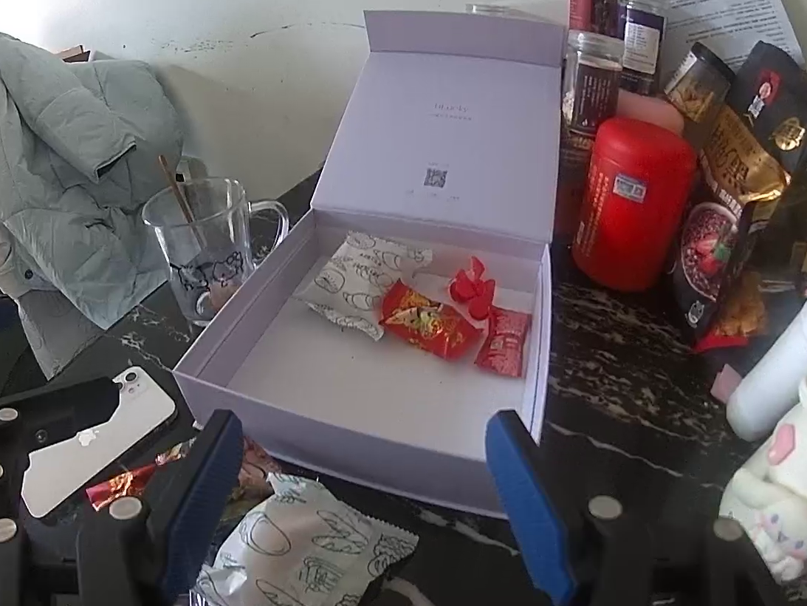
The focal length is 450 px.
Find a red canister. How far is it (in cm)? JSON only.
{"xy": [640, 167], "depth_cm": 32.0}
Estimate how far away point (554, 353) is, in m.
0.344
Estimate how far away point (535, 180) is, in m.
0.381
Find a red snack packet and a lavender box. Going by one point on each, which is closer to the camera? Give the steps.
Red snack packet: at (431, 324), depth: about 33.6 cm
Lavender box: at (443, 151), depth: about 41.0 cm
Depths: 33.6 < 41.0
Answer: red snack packet
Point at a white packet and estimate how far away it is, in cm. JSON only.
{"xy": [287, 581], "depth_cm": 17.8}
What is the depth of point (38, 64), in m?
0.622
